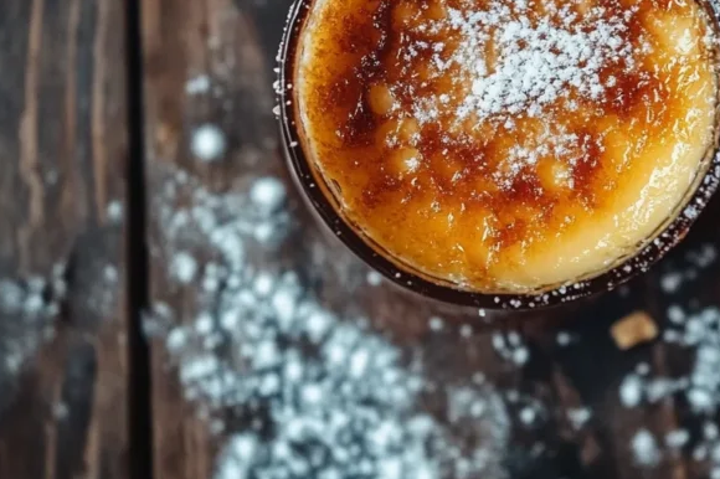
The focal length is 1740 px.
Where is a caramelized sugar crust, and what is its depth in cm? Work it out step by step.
Pixel: (508, 87)
Opposite edges: (298, 75), (714, 102)
Apparent size = sqrt((714 - 298)^2 + (102 - 75)^2) = 417 px
Physical size ≈ 8.2 cm
Distance = focal length * physical size / apparent size = 1740 * 8.2 / 417 = 34.2 cm
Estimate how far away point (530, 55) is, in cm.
34.1
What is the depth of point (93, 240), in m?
0.388
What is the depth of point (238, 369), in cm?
38.7
